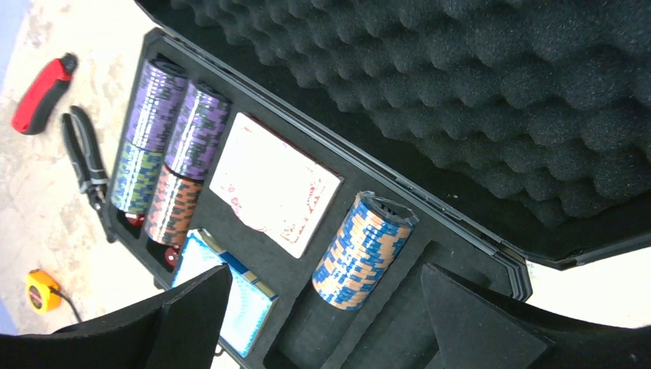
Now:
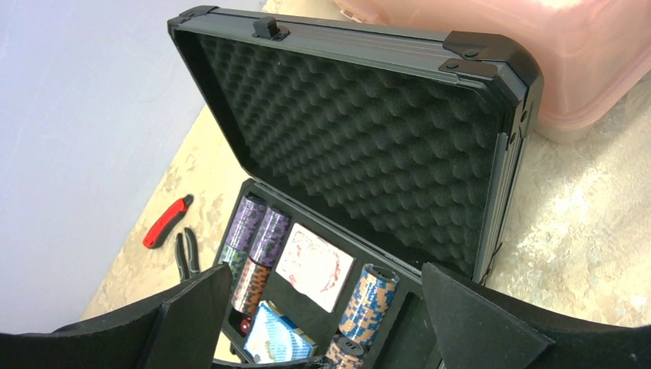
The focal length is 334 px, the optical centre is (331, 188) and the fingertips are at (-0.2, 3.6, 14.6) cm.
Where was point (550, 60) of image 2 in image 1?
out of view
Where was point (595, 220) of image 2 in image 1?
out of view
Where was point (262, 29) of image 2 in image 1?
out of view
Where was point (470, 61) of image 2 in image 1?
out of view
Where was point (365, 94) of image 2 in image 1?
out of view
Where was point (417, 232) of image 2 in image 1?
[467, 147]
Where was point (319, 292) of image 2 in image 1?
[282, 227]
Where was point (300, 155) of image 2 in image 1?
out of view
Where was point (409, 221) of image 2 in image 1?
[460, 127]
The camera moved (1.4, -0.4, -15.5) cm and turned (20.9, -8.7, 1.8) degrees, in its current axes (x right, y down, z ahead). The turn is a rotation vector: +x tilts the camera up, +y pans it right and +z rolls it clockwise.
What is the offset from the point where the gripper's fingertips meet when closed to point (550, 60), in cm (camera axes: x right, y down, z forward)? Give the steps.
In image 1: out of view, so can't triangulate
Depth ~ 17.5 cm
Right of the camera ~ 11.7 cm
Down from the camera ~ -6.8 cm
From the fingertips = (right, down, depth) - fingertips = (11.7, -6.8, 17.5) - (-0.2, 3.6, 14.6) = (11.9, -10.4, 2.9) cm
Between the fingers? no
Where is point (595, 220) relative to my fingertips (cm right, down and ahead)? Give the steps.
In image 1: out of view, so can't triangulate
Depth ~ 28.3 cm
Right of the camera ~ 22.7 cm
Down from the camera ~ 2.7 cm
From the fingertips = (right, down, depth) - fingertips = (22.7, 2.7, 28.3) - (-0.2, 3.6, 14.6) = (22.9, -0.9, 13.7) cm
Between the fingers? no
